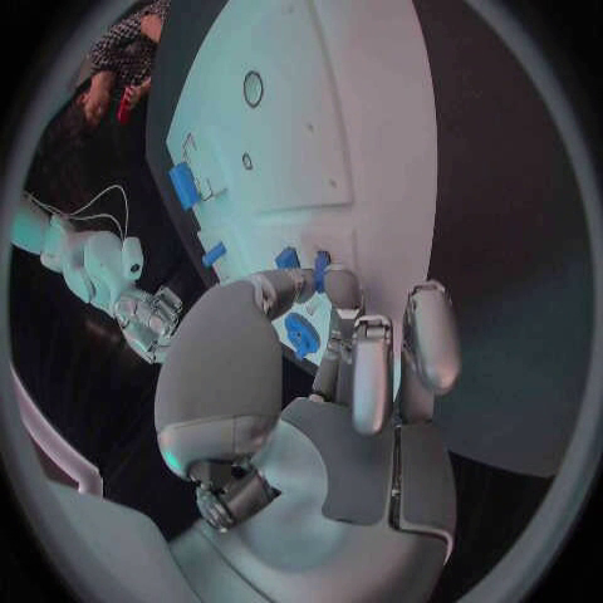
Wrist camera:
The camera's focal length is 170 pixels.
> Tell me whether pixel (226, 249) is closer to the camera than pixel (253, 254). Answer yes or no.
no
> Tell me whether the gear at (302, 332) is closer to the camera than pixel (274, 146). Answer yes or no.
no
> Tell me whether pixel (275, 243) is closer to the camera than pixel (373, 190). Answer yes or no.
no
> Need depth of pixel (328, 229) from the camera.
The depth is 126 mm.
